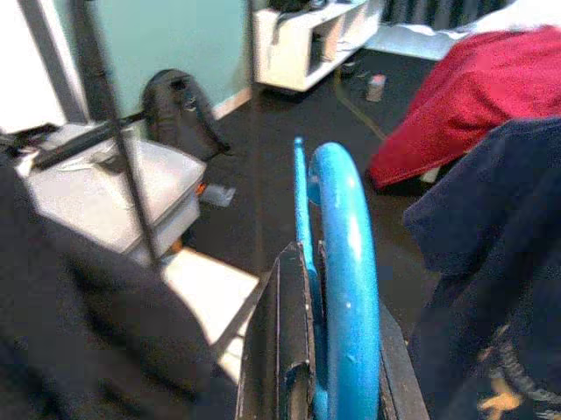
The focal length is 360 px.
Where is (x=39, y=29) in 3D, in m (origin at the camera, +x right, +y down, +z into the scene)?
(-0.691, -0.509, 1.014)

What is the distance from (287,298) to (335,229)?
22 millimetres

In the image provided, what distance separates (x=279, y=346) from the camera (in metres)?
0.068

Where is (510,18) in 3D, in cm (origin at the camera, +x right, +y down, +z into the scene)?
(101.9, -83.2, 156.4)

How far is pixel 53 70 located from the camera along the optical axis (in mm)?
1085

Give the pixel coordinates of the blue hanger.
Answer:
[346, 288]

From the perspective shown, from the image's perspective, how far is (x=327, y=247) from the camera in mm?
64

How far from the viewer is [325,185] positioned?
0.231ft

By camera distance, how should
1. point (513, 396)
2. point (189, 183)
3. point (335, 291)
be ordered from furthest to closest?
1. point (189, 183)
2. point (513, 396)
3. point (335, 291)

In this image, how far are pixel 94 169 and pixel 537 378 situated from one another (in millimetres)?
982

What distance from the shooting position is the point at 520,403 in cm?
31.1

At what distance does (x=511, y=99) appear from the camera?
115.8 cm

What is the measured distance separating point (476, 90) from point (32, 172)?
1.377 metres

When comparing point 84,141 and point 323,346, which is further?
point 84,141

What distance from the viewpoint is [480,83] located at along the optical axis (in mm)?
1203

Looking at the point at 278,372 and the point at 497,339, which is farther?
the point at 497,339

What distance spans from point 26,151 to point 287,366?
1104 millimetres

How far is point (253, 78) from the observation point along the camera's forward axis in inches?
26.91
